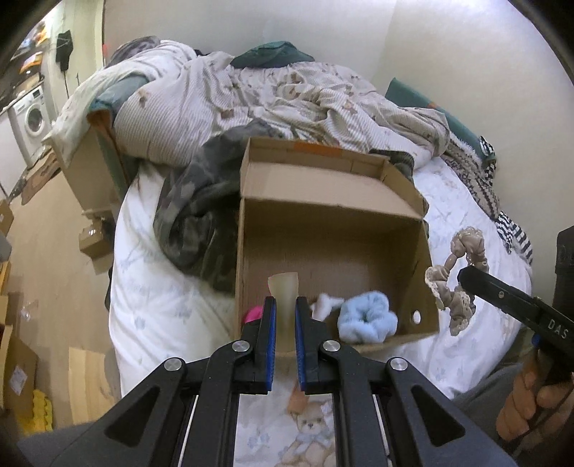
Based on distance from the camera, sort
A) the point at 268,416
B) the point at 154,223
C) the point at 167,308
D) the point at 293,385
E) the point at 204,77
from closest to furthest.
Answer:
the point at 268,416
the point at 293,385
the point at 167,308
the point at 154,223
the point at 204,77

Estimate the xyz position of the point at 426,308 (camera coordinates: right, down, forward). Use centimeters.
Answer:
(21.7, 9.7, 27.8)

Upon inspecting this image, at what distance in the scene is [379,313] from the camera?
273mm

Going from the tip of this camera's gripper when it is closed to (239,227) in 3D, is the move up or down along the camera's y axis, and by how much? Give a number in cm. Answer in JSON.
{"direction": "up", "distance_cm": 5.3}

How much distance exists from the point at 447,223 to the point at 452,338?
362 mm

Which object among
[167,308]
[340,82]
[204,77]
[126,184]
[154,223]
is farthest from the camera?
[340,82]

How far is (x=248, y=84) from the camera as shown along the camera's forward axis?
0.94m

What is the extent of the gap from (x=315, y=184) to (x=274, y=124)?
0.34m

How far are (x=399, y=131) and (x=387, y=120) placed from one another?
6.9 centimetres

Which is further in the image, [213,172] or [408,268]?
[213,172]

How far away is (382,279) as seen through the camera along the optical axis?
1.198 ft

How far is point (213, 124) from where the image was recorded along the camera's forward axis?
447 mm

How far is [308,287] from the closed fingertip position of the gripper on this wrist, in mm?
213

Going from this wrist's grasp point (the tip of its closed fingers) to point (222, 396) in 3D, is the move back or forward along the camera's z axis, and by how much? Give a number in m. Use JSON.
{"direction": "back", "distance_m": 0.078}

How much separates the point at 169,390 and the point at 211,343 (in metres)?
0.24

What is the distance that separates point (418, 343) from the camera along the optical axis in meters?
0.31

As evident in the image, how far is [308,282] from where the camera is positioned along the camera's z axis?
0.34 meters

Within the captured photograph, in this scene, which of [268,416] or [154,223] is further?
[154,223]

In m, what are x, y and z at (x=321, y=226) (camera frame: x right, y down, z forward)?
(0.056, -0.027, 0.331)

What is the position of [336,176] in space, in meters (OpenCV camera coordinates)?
(0.096, -0.125, 0.387)

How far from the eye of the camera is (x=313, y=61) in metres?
1.10

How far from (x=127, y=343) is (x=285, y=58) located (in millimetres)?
1544

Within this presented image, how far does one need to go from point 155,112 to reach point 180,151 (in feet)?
0.35

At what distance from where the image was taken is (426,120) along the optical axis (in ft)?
2.25

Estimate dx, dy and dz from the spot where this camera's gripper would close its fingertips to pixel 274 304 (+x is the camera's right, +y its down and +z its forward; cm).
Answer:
(-0.5, -0.3, -1.5)

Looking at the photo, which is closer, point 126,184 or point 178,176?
point 178,176

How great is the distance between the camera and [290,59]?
40.83 inches
